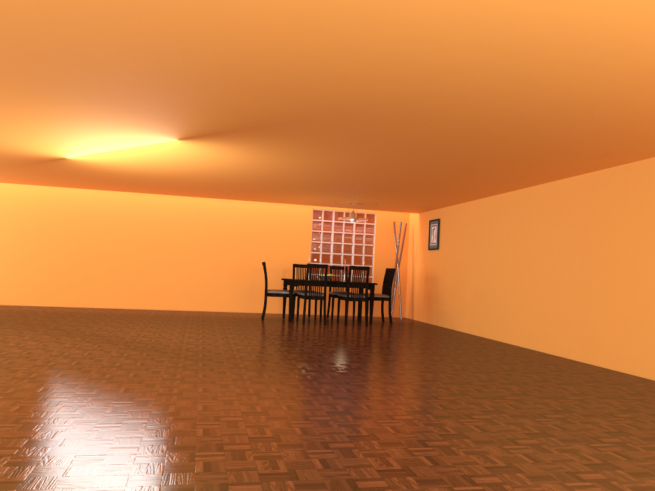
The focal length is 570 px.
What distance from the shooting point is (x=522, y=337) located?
6.05 meters

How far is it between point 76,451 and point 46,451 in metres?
0.10

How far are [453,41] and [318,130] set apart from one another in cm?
174

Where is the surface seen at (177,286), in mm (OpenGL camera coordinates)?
(-2303, -624, -8710)

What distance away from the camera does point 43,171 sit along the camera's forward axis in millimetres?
6639

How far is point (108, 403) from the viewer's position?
2.81 m

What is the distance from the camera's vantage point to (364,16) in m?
2.24

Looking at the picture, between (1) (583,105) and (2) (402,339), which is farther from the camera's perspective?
(2) (402,339)

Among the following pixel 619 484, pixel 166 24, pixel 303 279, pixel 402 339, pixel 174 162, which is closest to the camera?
pixel 619 484

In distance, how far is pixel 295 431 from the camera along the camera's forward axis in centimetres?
248

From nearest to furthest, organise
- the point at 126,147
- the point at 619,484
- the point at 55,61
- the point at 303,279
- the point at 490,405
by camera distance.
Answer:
the point at 619,484 → the point at 55,61 → the point at 490,405 → the point at 126,147 → the point at 303,279

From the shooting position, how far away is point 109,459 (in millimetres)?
2011

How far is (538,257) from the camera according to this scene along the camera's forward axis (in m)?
5.84

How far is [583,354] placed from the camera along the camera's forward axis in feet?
16.7

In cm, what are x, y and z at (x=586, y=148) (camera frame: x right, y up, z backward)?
(193, 73, -422)

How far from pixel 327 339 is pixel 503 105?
3.30 metres

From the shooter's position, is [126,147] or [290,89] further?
[126,147]

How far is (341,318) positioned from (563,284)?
390 centimetres

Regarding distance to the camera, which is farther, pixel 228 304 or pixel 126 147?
pixel 228 304

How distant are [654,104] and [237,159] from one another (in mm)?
3433

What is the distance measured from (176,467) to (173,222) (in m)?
7.10

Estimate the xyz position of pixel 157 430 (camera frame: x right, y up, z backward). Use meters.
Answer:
(-0.71, -0.78, -2.39)

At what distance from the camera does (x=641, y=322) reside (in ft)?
14.6
